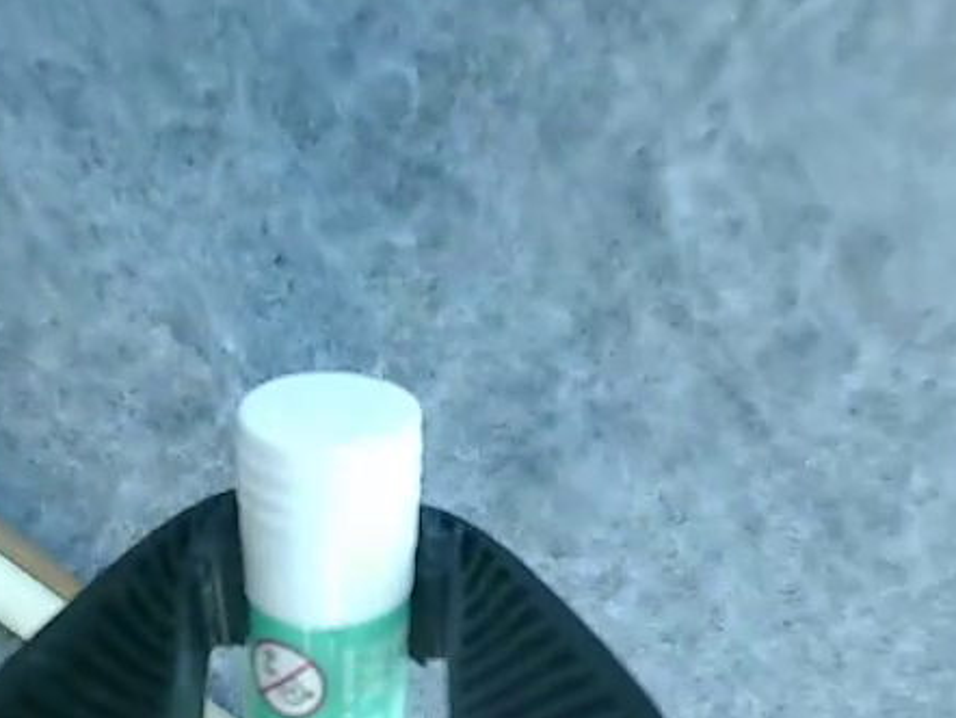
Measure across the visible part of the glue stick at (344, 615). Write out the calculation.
Real size ≈ 1.9 cm
Endpoints: (251, 615), (407, 615)
Apparent size = 407 − 251 = 156 px
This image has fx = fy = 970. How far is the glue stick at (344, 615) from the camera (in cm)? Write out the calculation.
Distance = focal length × real size ÷ apparent size = 970 × 1.9 ÷ 156 = 11.8 cm
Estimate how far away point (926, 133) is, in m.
0.164
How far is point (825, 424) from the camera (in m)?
0.177
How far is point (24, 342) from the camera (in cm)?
16.8
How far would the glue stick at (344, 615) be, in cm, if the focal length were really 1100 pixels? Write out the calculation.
Distance = focal length × real size ÷ apparent size = 1100 × 1.9 ÷ 156 = 13.4 cm
